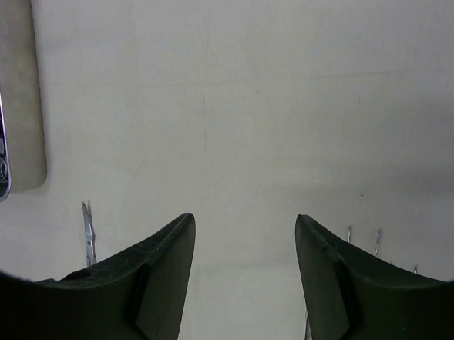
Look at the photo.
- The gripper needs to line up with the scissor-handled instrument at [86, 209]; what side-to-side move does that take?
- 16.9 centimetres to the left
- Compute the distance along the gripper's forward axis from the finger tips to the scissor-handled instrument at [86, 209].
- approximately 10.4 centimetres
